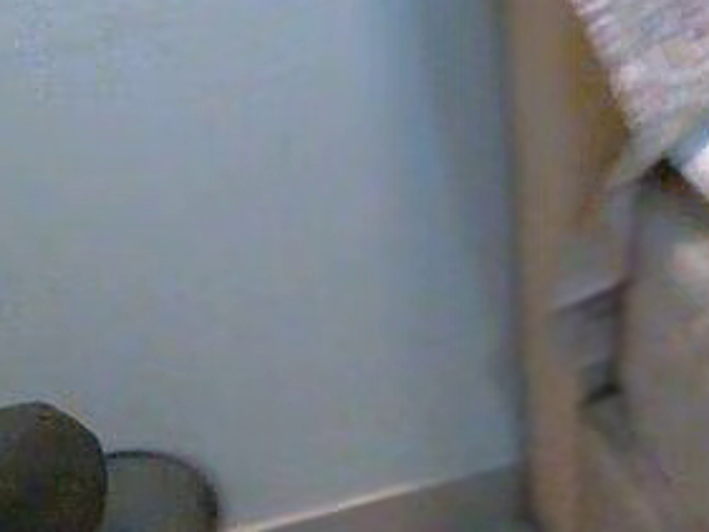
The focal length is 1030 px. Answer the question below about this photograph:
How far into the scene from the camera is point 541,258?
1.064 meters

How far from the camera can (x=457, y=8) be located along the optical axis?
104.2 cm

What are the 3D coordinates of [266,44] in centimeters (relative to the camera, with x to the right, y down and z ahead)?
(-8.4, -20.7, 101.0)

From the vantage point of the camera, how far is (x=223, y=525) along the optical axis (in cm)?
120.1

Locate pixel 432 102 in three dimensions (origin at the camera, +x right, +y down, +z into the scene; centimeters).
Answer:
(7.9, -16.3, 107.0)

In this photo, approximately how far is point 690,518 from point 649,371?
0.134m

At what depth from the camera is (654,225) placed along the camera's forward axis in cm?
88.3

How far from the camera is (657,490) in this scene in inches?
37.52

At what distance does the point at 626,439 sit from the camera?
1003 mm

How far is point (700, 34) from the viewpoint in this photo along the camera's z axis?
79.6 cm

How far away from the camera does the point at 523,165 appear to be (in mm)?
1062

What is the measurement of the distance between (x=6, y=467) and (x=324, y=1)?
964 mm

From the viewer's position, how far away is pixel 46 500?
0.085m

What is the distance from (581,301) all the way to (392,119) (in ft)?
0.870

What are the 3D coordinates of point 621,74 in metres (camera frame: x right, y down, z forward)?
(0.197, -0.139, 0.784)
